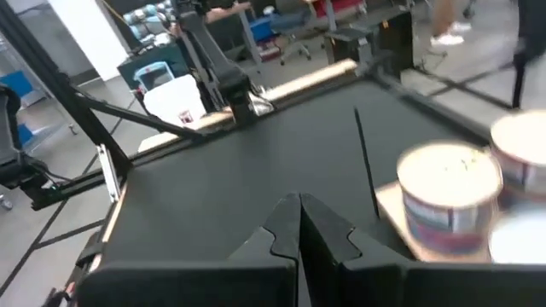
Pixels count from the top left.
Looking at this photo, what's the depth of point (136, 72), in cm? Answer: Close to 276 cm.
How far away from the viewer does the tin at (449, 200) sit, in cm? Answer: About 24 cm from the camera.
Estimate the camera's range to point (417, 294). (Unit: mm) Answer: Its depth is about 35 mm.
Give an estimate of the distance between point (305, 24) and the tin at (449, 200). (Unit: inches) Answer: It's about 150 in.
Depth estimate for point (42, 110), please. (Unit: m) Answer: Point (42, 110) sits about 4.56 m away.
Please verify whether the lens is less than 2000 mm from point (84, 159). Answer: No
